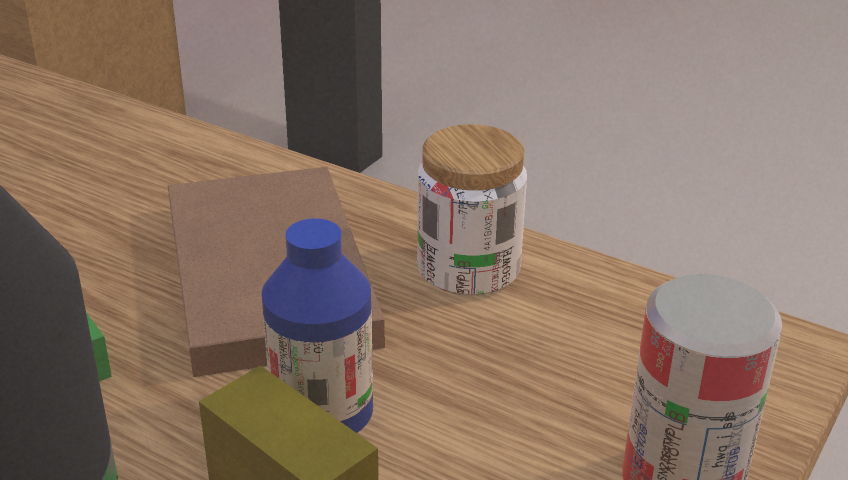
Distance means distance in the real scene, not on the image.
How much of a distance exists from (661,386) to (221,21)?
2387 millimetres

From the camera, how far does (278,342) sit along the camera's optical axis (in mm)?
621

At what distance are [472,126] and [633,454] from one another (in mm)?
265

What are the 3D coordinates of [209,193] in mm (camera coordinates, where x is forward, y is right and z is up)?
(837, -158, 34)

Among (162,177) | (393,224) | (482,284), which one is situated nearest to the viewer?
(482,284)

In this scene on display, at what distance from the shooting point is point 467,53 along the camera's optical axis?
2.643 metres

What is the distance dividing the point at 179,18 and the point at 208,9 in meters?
0.086

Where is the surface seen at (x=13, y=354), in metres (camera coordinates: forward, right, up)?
(0.353, -0.128, -0.036)

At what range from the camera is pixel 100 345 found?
684mm

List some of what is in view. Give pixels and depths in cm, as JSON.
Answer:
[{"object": "bottle", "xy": [321, 323], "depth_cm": 60.6}, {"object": "can", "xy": [701, 380], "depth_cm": 54.6}]

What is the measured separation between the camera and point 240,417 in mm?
581

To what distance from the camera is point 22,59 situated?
1.988 meters

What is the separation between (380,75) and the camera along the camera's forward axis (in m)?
2.122

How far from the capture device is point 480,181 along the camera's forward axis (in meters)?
0.722

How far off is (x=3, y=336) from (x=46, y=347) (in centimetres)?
1.6

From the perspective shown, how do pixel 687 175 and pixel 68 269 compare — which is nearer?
pixel 68 269

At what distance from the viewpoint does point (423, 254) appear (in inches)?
30.40

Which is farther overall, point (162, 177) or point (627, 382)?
point (162, 177)
